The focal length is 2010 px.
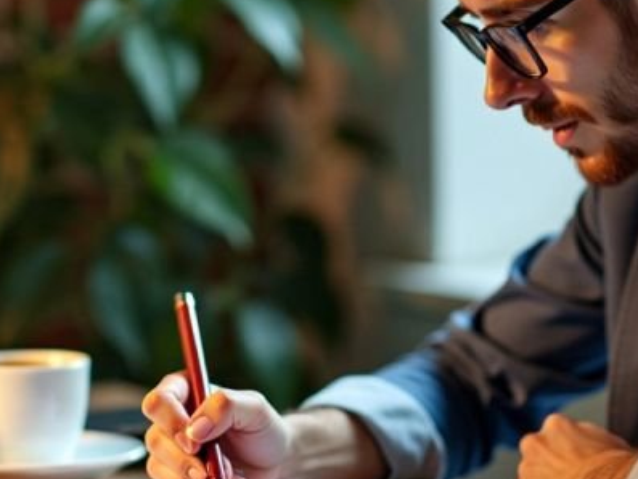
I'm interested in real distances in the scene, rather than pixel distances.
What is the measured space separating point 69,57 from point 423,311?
62 cm

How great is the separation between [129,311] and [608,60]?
1481 mm

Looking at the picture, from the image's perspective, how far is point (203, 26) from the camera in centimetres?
310

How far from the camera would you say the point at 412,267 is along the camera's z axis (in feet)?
9.64

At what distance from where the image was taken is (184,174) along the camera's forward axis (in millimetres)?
2817

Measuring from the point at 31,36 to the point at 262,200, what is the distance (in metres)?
0.61

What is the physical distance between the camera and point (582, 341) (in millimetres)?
1716

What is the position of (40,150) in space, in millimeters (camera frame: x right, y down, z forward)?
(-418, -134, 3024)

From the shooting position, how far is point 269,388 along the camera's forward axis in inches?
112

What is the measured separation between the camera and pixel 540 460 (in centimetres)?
139

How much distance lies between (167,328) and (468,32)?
1.45m

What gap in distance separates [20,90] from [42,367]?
58.5 inches

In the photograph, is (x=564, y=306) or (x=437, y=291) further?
(x=437, y=291)

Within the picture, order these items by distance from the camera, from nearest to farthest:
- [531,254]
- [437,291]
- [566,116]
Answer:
[566,116] < [531,254] < [437,291]

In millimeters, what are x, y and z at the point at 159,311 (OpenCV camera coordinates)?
(-226, 102, 2864)

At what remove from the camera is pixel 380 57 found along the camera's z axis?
3043 millimetres

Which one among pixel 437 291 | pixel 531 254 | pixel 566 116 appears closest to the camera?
pixel 566 116

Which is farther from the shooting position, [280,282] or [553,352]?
[280,282]

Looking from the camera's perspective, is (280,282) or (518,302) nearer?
(518,302)

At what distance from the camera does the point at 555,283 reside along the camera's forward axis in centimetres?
171

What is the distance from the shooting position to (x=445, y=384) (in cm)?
168

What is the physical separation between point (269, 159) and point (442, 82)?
374 mm

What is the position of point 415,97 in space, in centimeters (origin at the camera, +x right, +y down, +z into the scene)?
(14, -21, 295)
